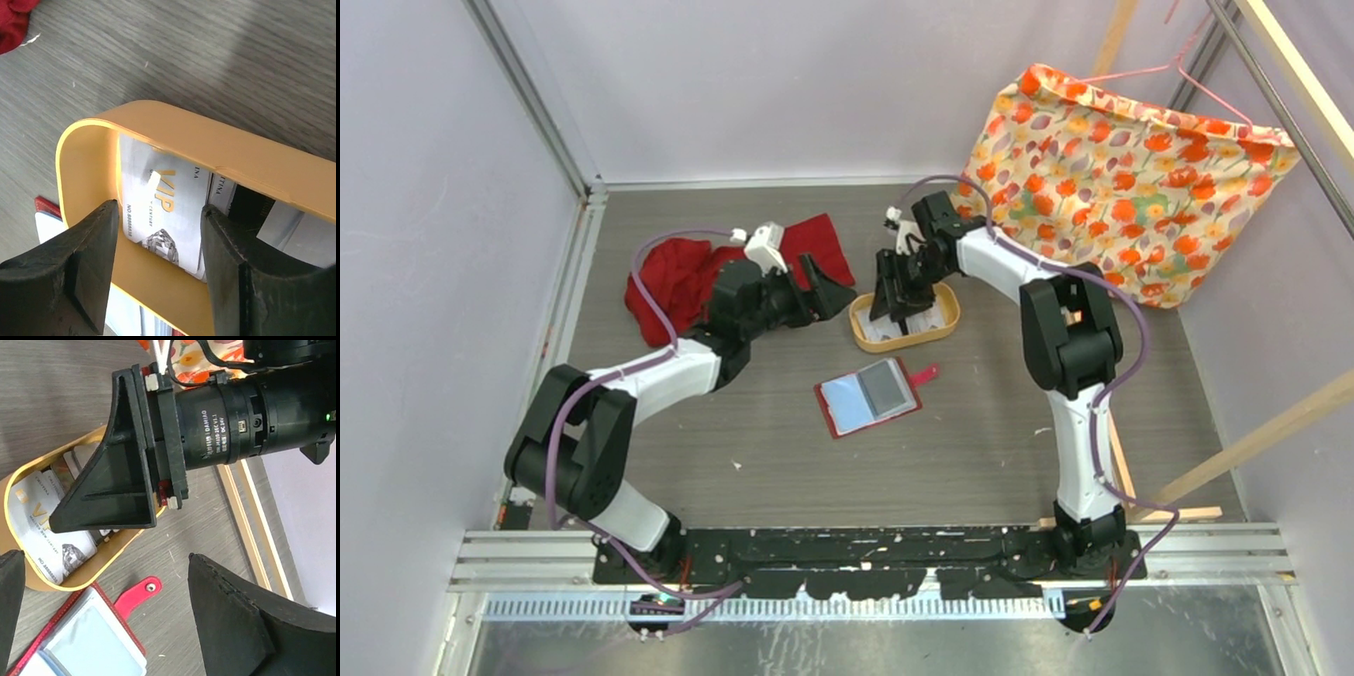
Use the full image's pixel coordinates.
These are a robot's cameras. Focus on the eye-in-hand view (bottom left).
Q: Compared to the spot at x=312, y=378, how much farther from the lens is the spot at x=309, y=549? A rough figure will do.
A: Seen from the camera, the spot at x=309, y=549 lies further off than the spot at x=312, y=378 by about 51 cm.
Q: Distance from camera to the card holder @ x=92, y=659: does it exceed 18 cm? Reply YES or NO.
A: YES.
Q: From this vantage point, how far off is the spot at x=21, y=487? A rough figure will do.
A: From the lens, the spot at x=21, y=487 is about 26 cm away.
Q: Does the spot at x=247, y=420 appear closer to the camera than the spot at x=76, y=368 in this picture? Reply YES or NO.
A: YES.
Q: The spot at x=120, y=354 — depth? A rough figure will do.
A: The distance from the camera to the spot at x=120, y=354 is 42 cm.
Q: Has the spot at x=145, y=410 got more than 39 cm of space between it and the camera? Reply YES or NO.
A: NO.
